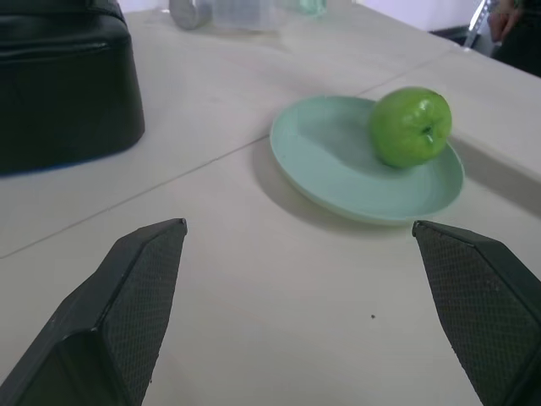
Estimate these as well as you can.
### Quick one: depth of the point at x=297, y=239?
0.268 metres

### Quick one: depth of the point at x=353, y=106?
0.393 metres

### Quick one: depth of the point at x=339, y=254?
0.261 metres

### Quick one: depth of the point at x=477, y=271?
0.072 metres

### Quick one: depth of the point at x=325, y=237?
0.272 metres

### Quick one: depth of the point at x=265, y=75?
0.464 metres

